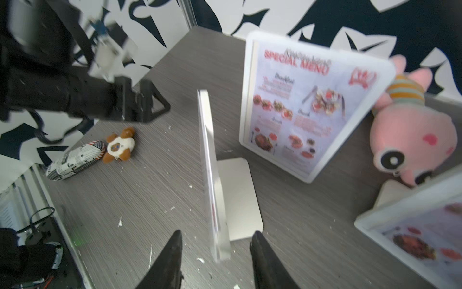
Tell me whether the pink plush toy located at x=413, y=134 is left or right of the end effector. right
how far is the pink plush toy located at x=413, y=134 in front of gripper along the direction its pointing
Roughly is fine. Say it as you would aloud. seventeen centimetres
